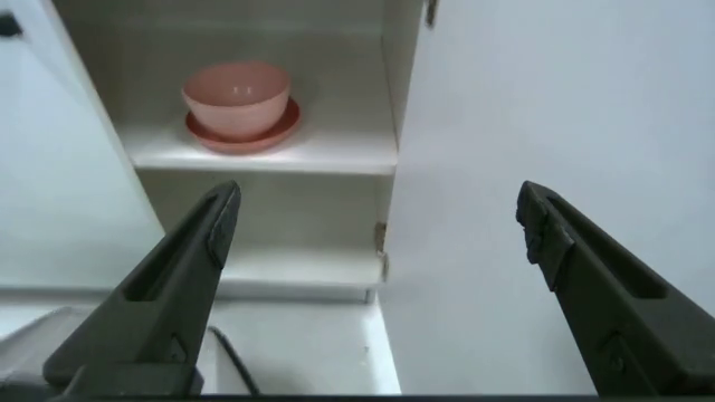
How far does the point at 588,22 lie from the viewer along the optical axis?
16.9cm

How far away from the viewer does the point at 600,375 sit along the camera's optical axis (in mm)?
81

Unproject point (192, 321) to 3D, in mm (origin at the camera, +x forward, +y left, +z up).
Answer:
(85, 38, -28)

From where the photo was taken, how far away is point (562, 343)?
20.8 centimetres

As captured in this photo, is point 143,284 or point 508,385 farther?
point 508,385

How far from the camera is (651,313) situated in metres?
0.071

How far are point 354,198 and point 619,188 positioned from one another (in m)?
0.646

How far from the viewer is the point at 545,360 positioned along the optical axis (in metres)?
0.225

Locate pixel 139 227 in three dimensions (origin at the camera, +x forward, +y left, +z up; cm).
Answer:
(56.1, 33.6, -4.1)

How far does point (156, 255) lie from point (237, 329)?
721 mm

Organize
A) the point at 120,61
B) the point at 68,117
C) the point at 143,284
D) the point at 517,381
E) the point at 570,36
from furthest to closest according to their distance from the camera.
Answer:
the point at 120,61 > the point at 68,117 > the point at 517,381 > the point at 570,36 > the point at 143,284

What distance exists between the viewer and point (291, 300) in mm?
777

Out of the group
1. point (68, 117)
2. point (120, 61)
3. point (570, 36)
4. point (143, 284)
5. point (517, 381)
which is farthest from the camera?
point (120, 61)

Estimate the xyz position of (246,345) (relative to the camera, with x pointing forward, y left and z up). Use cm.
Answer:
(71.3, 21.5, -28.5)

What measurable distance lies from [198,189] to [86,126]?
1.212 ft

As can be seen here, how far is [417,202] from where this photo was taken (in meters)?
0.430

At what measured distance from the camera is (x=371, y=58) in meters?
0.687

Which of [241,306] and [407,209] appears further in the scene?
[241,306]

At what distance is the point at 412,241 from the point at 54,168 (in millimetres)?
480

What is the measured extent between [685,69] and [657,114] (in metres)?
0.018

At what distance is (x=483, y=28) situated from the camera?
0.840ft

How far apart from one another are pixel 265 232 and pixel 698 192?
0.690m

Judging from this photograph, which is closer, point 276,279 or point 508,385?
point 508,385
